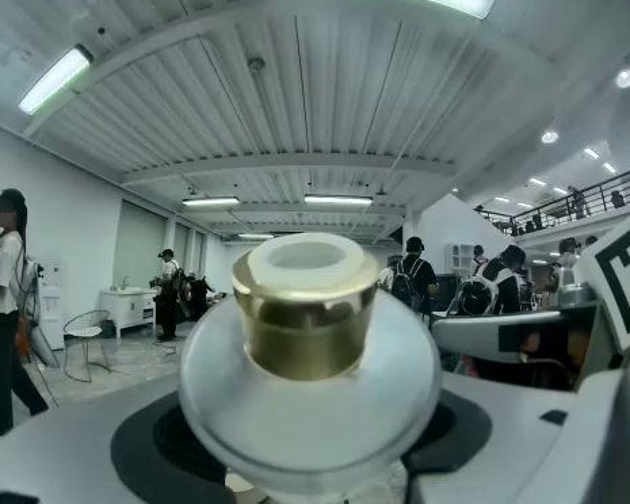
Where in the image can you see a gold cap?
[305, 309]

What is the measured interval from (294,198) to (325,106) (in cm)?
245.8

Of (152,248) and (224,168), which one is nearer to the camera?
(224,168)

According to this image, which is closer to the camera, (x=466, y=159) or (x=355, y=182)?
(x=466, y=159)

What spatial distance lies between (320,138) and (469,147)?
1.920m

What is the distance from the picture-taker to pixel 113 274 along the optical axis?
2.716 metres

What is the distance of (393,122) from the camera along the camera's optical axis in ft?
6.555

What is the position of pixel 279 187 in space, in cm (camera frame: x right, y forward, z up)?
(-64.8, 370.8, 121.1)

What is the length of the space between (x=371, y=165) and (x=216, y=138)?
79.92 inches

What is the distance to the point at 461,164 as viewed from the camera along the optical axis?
2468 millimetres

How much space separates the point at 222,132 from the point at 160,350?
3.064m

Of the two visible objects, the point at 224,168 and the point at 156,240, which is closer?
the point at 224,168

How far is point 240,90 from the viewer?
1575 millimetres

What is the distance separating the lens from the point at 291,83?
61.18 inches

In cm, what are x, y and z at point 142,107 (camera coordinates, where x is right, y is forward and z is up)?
(-176.1, 148.6, 156.1)

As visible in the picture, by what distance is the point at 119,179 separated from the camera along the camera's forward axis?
100.77 inches

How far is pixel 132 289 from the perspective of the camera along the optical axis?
2.890 metres

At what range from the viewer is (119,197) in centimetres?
277.3
